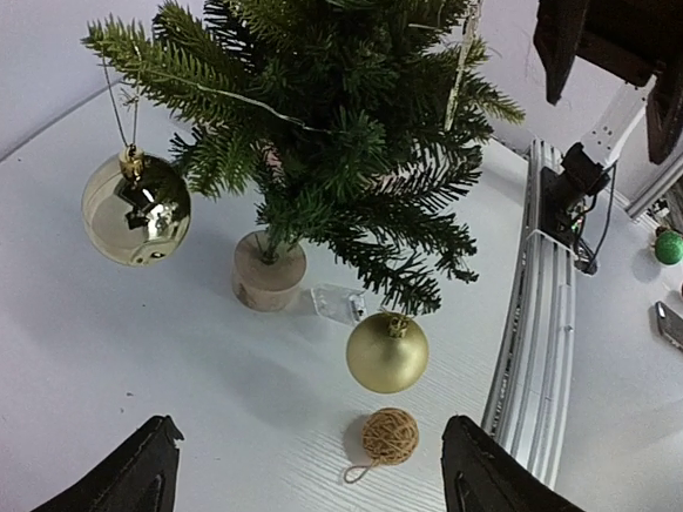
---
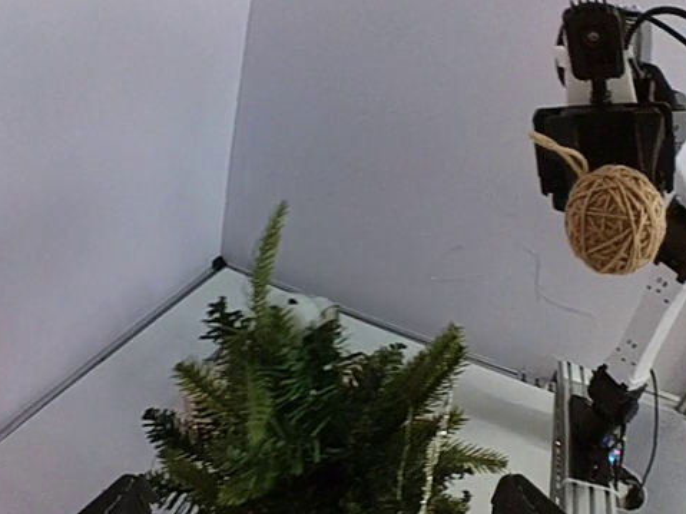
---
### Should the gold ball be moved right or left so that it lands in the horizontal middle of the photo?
left

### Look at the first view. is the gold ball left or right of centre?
left

